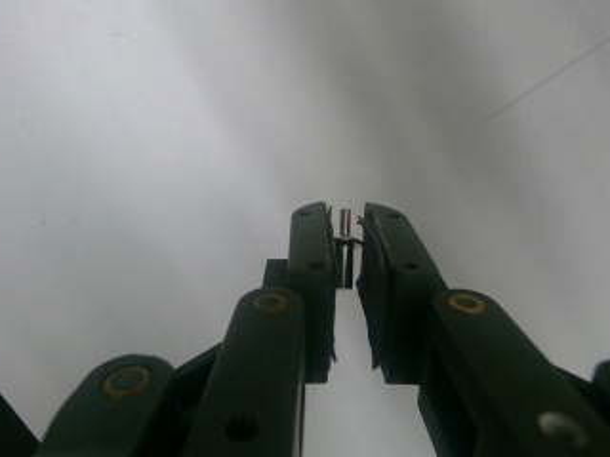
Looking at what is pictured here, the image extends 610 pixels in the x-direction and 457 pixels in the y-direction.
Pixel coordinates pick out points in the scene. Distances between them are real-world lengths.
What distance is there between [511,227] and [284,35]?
112 mm

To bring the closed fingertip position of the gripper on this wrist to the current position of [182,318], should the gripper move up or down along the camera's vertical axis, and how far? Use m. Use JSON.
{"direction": "down", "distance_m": 0.026}

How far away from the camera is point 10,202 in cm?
14.9

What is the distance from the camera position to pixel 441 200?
0.157 metres

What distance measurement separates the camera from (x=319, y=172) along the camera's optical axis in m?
0.153

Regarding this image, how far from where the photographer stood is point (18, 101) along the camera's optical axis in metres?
0.145

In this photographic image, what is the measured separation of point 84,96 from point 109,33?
23 mm

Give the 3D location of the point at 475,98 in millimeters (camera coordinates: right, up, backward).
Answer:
(64, 49, -153)

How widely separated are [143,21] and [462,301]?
138 millimetres

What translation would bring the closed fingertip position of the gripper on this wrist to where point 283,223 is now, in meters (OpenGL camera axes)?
(-0.019, 0.010, -0.043)

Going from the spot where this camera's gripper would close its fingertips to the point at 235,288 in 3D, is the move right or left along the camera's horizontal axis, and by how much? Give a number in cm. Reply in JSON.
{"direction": "left", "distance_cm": 3.7}

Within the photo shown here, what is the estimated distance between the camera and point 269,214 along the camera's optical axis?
0.505ft

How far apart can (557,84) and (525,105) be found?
1.5 cm

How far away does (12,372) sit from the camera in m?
0.157

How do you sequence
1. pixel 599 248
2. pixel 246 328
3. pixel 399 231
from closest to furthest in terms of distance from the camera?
pixel 246 328 → pixel 399 231 → pixel 599 248

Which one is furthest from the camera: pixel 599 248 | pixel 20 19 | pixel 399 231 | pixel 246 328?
pixel 599 248

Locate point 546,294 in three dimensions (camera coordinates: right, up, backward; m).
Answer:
(0.097, -0.026, -0.163)

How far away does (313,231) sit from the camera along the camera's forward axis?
94 mm

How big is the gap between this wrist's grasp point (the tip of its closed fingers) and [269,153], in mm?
58

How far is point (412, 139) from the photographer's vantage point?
15.4 cm

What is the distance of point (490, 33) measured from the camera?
0.150 meters

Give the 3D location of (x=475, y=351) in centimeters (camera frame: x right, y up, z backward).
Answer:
(2.5, -1.8, -6.0)

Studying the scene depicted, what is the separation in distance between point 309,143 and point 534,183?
3.47 inches

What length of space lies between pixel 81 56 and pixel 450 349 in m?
0.151

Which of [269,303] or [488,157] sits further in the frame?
[488,157]

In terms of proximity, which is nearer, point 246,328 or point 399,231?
point 246,328
